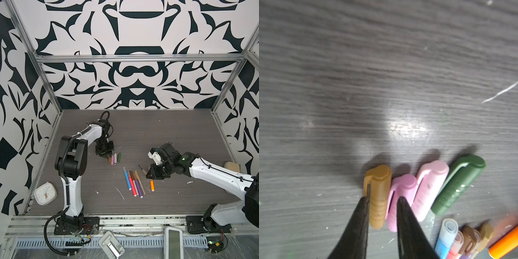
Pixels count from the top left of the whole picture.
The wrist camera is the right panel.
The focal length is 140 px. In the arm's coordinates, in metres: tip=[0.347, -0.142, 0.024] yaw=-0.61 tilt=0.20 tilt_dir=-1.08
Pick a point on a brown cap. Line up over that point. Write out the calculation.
Brown cap: pixel (378, 190)
Going straight down, the gripper lands at: (379, 203)
Gap right in the image ≈ -0.002 m
Gap up in the image ≈ 0.013 m
Image right, in the arm's axes = (cos(yaw), sin(yaw)) = (cos(-0.61), sin(-0.61)) = (0.820, -0.573)
Image up, in the arm's axes = (-sin(yaw), cos(yaw)) = (0.573, 0.820)
Move = gap right * image right + gap up * image up = -0.002 * (0.820, -0.573) + 0.013 * (0.573, 0.820) = (0.006, 0.012) m
Goal = tip + move = (0.347, -0.142) + (0.006, 0.012) = (0.353, -0.130) m
Distance to move = sqrt(0.006^2 + 0.012^2) = 0.013 m
Already lined up (within 0.02 m)? 0.013 < 0.02, so yes
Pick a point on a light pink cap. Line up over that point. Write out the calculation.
Light pink cap: pixel (429, 186)
Going straight down, the gripper lands at: (379, 203)
Gap right in the image ≈ 0.034 m
Gap up in the image ≈ 0.008 m
Image right, in the arm's axes = (cos(yaw), sin(yaw)) = (cos(-0.61), sin(-0.61)) = (0.820, -0.573)
Image up, in the arm's axes = (-sin(yaw), cos(yaw)) = (0.573, 0.820)
Move = gap right * image right + gap up * image up = 0.034 * (0.820, -0.573) + 0.008 * (0.573, 0.820) = (0.032, -0.013) m
Goal = tip + move = (0.347, -0.142) + (0.032, -0.013) = (0.379, -0.155) m
Distance to move = sqrt(0.032^2 + (-0.013)^2) = 0.035 m
Already lined up (within 0.02 m)? 0.035 >= 0.02, so no
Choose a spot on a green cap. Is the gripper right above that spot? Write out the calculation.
Green cap: pixel (459, 184)
Going straight down, the gripper lands at: (379, 203)
Gap right in the image ≈ 0.057 m
Gap up in the image ≈ 0.003 m
Image right, in the arm's axes = (cos(yaw), sin(yaw)) = (cos(-0.61), sin(-0.61)) = (0.820, -0.573)
Image up, in the arm's axes = (-sin(yaw), cos(yaw)) = (0.573, 0.820)
Move = gap right * image right + gap up * image up = 0.057 * (0.820, -0.573) + 0.003 * (0.573, 0.820) = (0.048, -0.030) m
Goal = tip + move = (0.347, -0.142) + (0.048, -0.030) = (0.395, -0.172) m
Distance to move = sqrt(0.048^2 + (-0.030)^2) = 0.057 m
Lined up (within 0.02 m)? 0.057 >= 0.02, so no
